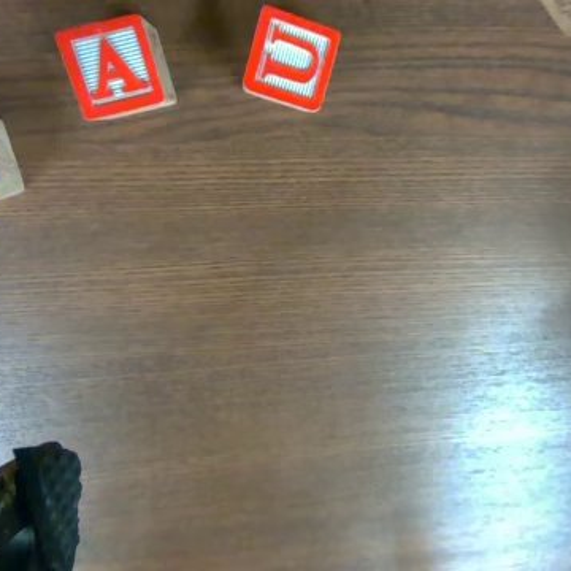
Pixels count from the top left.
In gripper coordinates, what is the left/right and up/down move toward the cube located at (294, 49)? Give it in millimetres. Move the gripper 13 millimetres to the left and 67 millimetres up.
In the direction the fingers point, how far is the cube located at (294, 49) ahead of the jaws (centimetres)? Something like 13.4 centimetres.
